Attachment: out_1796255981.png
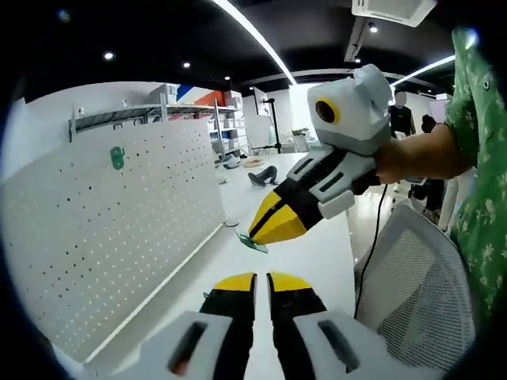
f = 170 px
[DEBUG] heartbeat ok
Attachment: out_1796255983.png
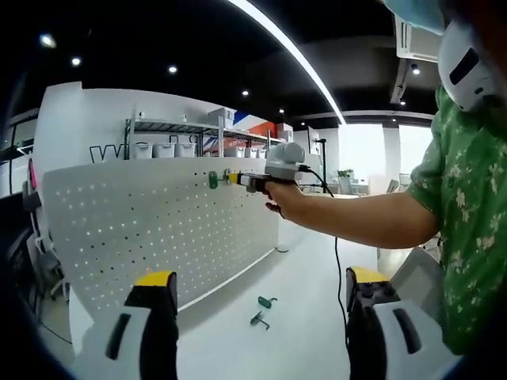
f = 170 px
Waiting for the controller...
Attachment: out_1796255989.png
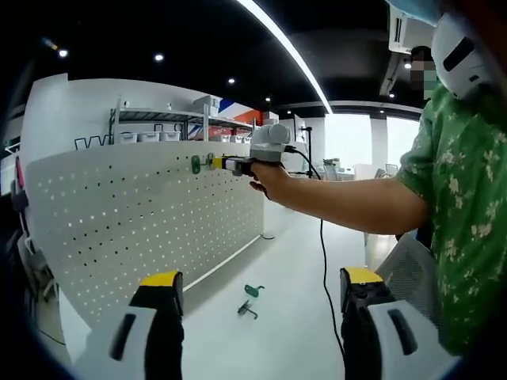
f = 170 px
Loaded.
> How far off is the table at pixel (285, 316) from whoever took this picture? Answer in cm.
29.0
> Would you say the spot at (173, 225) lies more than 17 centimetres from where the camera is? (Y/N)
Y
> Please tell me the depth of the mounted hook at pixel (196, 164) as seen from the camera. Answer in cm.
37.3
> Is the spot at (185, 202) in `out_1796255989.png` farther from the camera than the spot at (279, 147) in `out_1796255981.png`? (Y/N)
N
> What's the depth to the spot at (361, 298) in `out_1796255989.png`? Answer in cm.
6.3
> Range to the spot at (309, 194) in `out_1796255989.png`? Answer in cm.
28.6
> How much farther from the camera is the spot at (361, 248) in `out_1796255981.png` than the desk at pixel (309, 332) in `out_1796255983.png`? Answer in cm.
113.9
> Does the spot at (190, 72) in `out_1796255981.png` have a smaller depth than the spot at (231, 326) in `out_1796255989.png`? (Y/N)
N
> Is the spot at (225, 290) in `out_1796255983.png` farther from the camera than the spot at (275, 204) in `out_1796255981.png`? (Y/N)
Y
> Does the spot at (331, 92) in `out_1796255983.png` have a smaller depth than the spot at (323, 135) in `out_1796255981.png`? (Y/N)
N
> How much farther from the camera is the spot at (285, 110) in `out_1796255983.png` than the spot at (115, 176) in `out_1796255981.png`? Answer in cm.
452.4
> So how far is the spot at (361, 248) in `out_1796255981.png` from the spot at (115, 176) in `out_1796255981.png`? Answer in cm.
183.4
